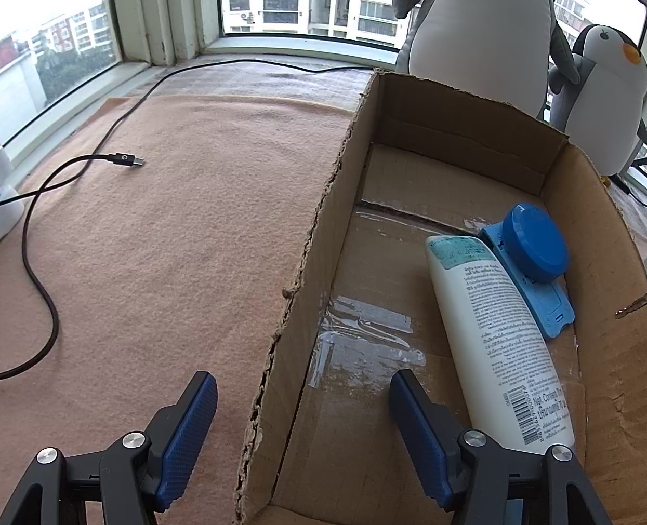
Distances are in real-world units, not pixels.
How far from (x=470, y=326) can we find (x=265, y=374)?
8.4 centimetres

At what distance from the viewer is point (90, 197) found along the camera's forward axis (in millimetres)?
189

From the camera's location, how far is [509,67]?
0.237m

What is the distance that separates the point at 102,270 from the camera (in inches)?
5.98

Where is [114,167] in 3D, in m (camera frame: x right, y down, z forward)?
(-0.166, -0.081, 0.211)

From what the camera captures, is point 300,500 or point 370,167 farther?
point 370,167

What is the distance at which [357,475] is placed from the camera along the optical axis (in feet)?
0.328

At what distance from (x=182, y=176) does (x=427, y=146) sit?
7.15 inches

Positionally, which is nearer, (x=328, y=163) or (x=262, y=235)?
(x=262, y=235)

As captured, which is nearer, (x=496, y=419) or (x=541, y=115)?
(x=496, y=419)

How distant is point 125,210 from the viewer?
0.182 m

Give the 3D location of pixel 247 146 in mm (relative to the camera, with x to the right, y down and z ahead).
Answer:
(-57, -90, 229)

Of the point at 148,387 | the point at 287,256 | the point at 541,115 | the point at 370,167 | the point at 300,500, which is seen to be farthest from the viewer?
the point at 541,115

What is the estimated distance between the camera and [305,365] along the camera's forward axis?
4.71 inches

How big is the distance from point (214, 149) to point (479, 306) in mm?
209

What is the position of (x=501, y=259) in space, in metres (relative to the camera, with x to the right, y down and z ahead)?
(0.102, -0.004, 0.164)

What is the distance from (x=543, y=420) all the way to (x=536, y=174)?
0.205 meters

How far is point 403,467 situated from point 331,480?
28 mm

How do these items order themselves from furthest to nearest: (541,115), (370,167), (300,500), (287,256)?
(541,115)
(370,167)
(287,256)
(300,500)

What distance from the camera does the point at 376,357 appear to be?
0.429 feet

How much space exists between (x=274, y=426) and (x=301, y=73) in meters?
0.392

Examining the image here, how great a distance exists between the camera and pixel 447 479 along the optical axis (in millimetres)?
61

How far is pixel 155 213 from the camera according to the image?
0.181m
